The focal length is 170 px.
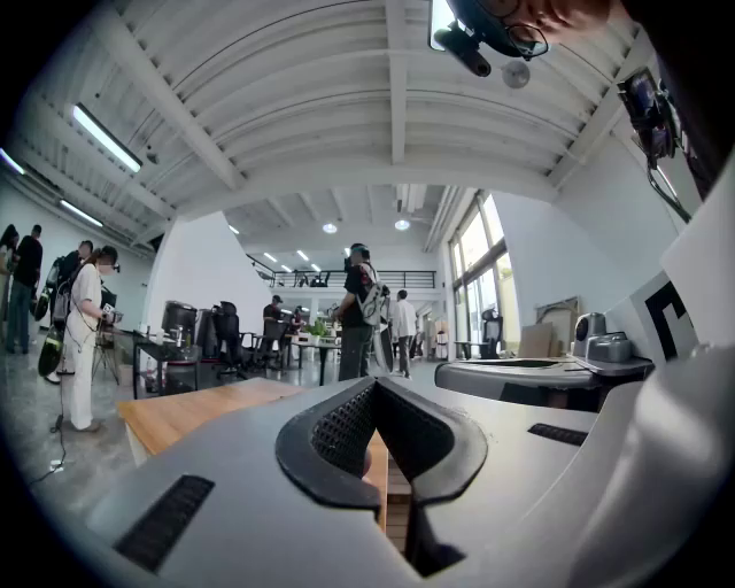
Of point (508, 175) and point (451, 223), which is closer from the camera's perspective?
point (508, 175)

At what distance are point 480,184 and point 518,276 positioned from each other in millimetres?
1682

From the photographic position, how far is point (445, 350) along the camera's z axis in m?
5.315

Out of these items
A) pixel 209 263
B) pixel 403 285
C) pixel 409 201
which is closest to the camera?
pixel 209 263

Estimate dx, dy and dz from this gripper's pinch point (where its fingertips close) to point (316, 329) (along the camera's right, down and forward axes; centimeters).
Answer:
(-61.9, 35.7, 177.5)

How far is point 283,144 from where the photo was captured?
1.320 meters

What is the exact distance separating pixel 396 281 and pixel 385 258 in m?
1.057

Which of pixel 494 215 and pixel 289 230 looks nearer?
pixel 494 215

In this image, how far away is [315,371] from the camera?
10.997 feet

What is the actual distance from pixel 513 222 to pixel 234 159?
401.4 cm

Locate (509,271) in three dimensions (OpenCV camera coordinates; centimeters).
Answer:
(274.2, -42.0, 288.4)

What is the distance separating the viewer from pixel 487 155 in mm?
1314

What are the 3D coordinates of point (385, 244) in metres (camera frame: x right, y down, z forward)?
(0.607, -2.015, 6.973)

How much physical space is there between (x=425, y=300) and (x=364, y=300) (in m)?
5.381

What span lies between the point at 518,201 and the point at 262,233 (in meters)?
9.154

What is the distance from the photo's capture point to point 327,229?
634.5cm

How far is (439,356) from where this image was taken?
208.37 inches

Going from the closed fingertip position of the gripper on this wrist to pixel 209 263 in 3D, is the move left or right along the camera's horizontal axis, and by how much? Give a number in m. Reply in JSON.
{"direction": "left", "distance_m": 3.432}

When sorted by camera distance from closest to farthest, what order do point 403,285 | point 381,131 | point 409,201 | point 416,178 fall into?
point 381,131
point 416,178
point 409,201
point 403,285

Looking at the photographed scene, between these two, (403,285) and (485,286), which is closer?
(485,286)

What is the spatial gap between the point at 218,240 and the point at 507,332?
646.2cm

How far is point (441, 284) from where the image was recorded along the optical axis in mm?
6223

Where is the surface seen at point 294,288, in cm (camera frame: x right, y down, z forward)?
(-301.3, -15.8, 654.6)

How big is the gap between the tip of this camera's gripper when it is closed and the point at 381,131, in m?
1.892

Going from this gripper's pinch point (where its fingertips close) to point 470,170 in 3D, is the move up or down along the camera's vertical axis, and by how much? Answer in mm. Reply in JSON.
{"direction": "up", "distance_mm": 1255}

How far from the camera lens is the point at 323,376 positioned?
1837 mm

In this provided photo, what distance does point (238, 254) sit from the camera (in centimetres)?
387.7
